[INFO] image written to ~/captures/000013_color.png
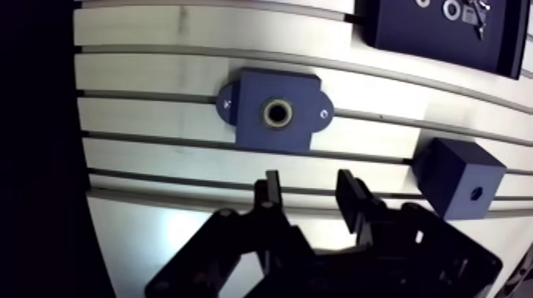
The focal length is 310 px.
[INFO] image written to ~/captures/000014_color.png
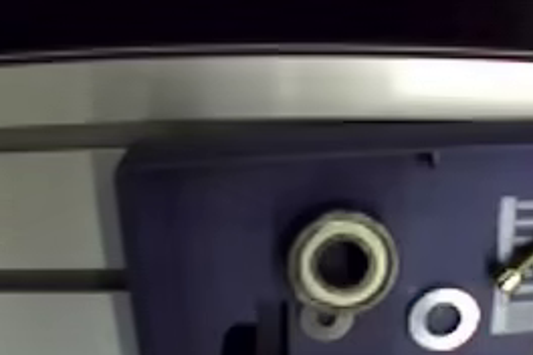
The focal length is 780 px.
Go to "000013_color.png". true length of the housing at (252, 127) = 4.7 in.
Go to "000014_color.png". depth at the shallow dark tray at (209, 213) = 9.5 in.
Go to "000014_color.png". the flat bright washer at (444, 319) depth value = 10.1 in.
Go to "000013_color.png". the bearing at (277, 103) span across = 1.1 in.
